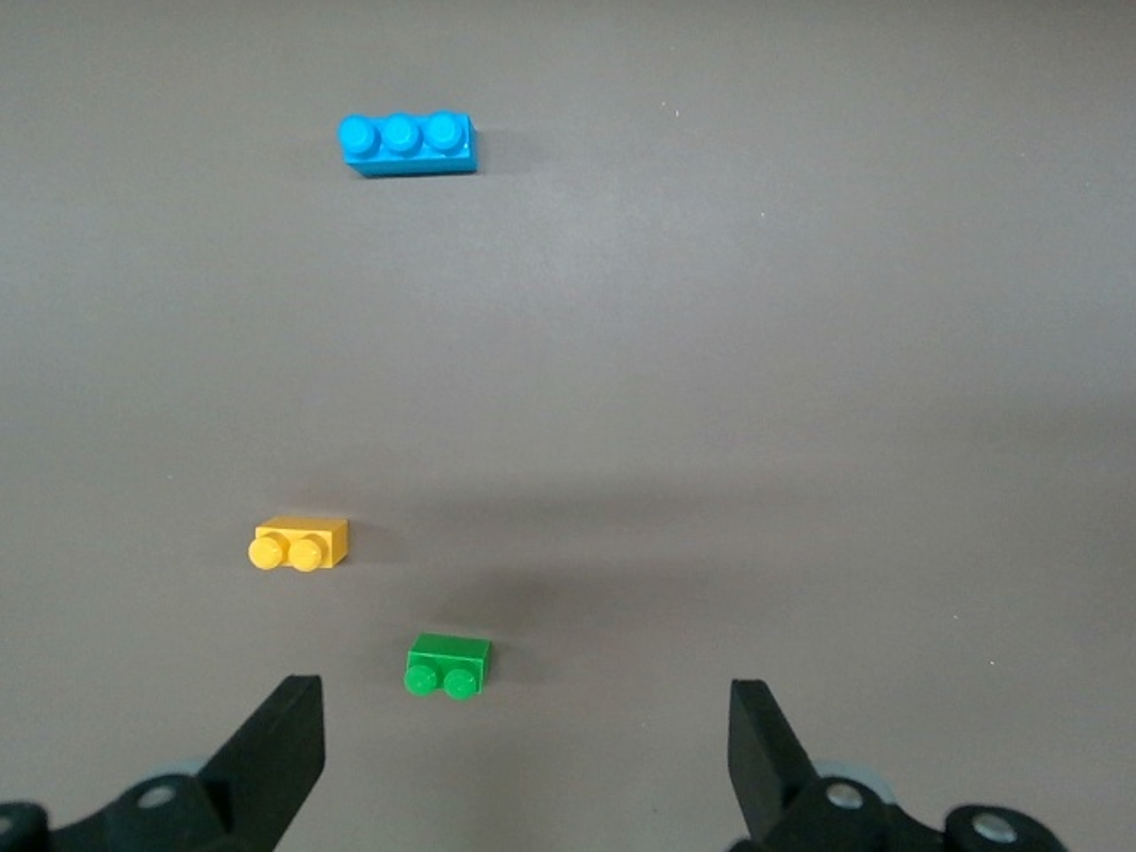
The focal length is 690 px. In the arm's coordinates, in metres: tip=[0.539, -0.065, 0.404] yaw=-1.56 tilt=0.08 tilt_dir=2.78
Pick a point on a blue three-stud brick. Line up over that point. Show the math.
Blue three-stud brick: pixel (409, 142)
Spot straight below the gripper: (575, 427)
Error right in the picture ~ -0.116 m
Error up in the picture ~ 0.218 m
Picture right, in the arm's axes = (cos(yaw), sin(yaw)) = (cos(-1.56), sin(-1.56)) = (0.011, -1.000)
Picture up, in the arm's axes = (-sin(yaw), cos(yaw)) = (1.000, 0.011)
Move = error right * picture right + error up * picture up = -0.116 * (0.011, -1.000) + 0.218 * (1.000, 0.011) = (0.217, 0.118) m
Goal = tip + move = (0.539, -0.065) + (0.217, 0.118) = (0.756, 0.053) m
Length of the move = sqrt(0.217**2 + 0.118**2) = 0.247 m
Lined up to begin with (within 0.02 m)? 0.247 >= 0.02, so no
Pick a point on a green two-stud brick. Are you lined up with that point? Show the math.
Green two-stud brick: pixel (448, 666)
Spot straight below the gripper: (575, 427)
Error right in the picture ~ -0.106 m
Error up in the picture ~ -0.187 m
Picture right, in the arm's axes = (cos(yaw), sin(yaw)) = (cos(-1.56), sin(-1.56)) = (0.011, -1.000)
Picture up, in the arm's axes = (-sin(yaw), cos(yaw)) = (1.000, 0.011)
Move = error right * picture right + error up * picture up = -0.106 * (0.011, -1.000) + (-0.187) * (1.000, 0.011) = (-0.188, 0.104) m
Goal = tip + move = (0.539, -0.065) + (-0.188, 0.104) = (0.351, 0.039) m
Length of the move = sqrt((-0.188)**2 + 0.104**2) = 0.215 m
Lined up (within 0.02 m)? 0.215 >= 0.02, so no
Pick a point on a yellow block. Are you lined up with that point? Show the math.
Yellow block: pixel (302, 542)
Spot straight below the gripper: (575, 427)
Error right in the picture ~ -0.216 m
Error up in the picture ~ -0.081 m
Picture right, in the arm's axes = (cos(yaw), sin(yaw)) = (cos(-1.56), sin(-1.56)) = (0.011, -1.000)
Picture up, in the arm's axes = (-sin(yaw), cos(yaw)) = (1.000, 0.011)
Move = error right * picture right + error up * picture up = -0.216 * (0.011, -1.000) + (-0.081) * (1.000, 0.011) = (-0.083, 0.215) m
Goal = tip + move = (0.539, -0.065) + (-0.083, 0.215) = (0.456, 0.150) m
Length of the move = sqrt((-0.083)**2 + 0.215**2) = 0.230 m
Lined up (within 0.02 m)? 0.230 >= 0.02, so no
